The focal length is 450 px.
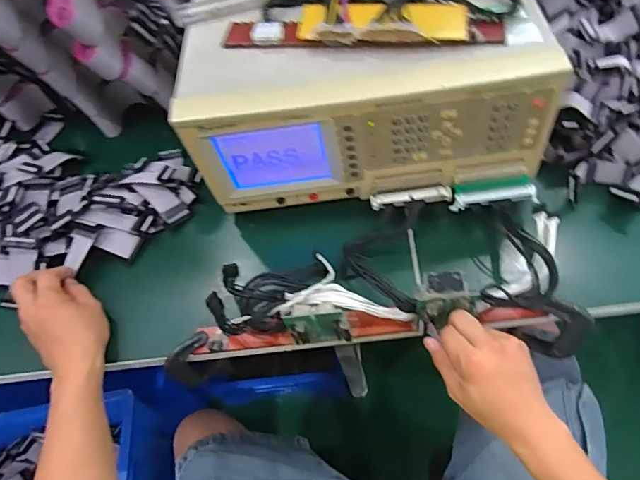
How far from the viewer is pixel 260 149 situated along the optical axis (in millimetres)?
547

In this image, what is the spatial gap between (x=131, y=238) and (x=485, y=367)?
48.5 cm

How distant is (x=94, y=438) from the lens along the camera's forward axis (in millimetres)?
490

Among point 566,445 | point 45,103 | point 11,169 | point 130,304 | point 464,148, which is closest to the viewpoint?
point 566,445

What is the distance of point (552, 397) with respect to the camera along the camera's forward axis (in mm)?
584

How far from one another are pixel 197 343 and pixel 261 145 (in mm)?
244

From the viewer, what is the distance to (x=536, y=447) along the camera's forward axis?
1.257 ft

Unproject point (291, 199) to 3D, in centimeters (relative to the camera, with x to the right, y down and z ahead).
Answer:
(-3.5, -5.4, 61.8)

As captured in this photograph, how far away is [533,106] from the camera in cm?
49.3

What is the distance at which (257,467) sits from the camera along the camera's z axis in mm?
681

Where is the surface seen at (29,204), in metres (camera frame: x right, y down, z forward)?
(-0.384, -0.047, 0.661)

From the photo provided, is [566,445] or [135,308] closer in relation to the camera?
[566,445]

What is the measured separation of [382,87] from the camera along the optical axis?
482mm

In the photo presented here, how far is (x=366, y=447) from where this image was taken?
3.962ft

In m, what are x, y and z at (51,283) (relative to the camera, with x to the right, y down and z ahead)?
(-0.312, 0.052, 0.572)

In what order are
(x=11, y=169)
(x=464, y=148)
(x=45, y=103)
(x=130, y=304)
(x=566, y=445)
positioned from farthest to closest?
(x=45, y=103) → (x=11, y=169) → (x=130, y=304) → (x=464, y=148) → (x=566, y=445)

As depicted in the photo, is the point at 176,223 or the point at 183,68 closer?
the point at 183,68

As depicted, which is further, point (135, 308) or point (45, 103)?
point (45, 103)

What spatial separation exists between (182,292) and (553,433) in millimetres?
494

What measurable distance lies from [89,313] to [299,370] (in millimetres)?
827

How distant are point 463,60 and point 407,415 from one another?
3.164 ft

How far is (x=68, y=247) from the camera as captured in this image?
0.652 m

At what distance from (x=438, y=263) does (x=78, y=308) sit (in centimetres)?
43.4
